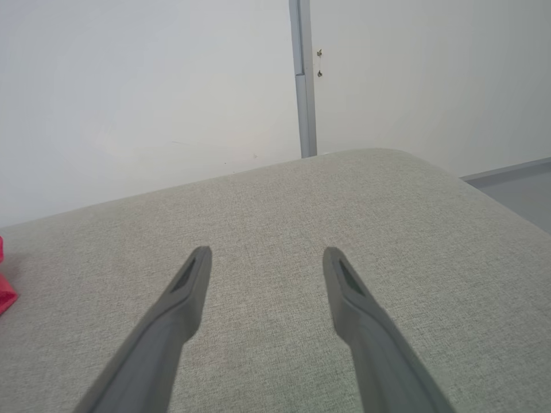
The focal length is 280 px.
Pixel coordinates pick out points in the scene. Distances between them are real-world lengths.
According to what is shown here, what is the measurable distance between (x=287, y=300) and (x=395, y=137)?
66.0cm

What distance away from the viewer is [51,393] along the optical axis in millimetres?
172

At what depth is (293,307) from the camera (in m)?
0.209

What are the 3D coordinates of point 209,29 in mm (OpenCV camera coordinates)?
(-110, -294, 463)

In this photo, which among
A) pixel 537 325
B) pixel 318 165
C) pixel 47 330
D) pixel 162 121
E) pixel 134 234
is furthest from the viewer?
pixel 162 121

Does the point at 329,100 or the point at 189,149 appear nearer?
the point at 189,149

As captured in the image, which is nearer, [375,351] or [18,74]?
[375,351]

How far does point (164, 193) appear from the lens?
391 mm

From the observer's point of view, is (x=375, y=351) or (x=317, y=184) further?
(x=317, y=184)

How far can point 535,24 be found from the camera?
694 millimetres

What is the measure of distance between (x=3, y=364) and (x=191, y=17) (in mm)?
498

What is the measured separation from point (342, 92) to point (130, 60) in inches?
17.24

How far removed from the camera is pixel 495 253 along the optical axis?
236mm

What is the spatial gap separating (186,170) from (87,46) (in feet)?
0.852

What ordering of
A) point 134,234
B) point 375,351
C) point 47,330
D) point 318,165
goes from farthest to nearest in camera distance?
point 318,165 → point 134,234 → point 47,330 → point 375,351

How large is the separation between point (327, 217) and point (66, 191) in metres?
0.519

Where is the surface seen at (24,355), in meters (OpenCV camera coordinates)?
(-0.185, 0.110, 0.195)

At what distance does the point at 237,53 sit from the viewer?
49.2cm

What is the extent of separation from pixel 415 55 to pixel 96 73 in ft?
2.157

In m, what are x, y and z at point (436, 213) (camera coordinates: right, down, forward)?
(0.161, 0.007, 0.289)

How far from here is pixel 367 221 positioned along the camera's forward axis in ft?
0.930

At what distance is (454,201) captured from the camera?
0.303m

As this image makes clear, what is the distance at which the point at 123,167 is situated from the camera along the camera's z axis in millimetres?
536
